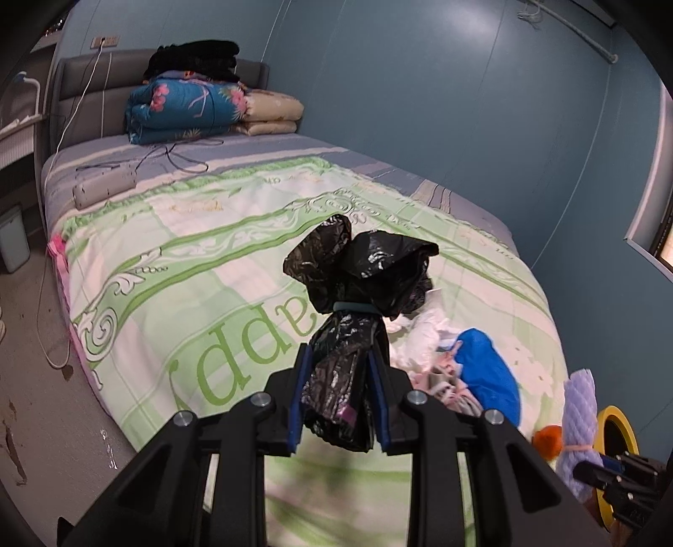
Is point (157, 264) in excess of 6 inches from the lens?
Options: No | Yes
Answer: Yes
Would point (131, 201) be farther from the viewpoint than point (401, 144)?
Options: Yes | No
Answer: No
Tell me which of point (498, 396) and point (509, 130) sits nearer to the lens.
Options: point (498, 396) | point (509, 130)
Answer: point (498, 396)
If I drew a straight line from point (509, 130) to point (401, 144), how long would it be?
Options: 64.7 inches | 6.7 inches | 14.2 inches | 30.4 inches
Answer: 30.4 inches
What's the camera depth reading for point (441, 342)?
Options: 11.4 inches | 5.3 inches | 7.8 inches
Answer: 11.4 inches
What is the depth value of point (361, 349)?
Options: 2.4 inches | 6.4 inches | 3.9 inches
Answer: 3.9 inches
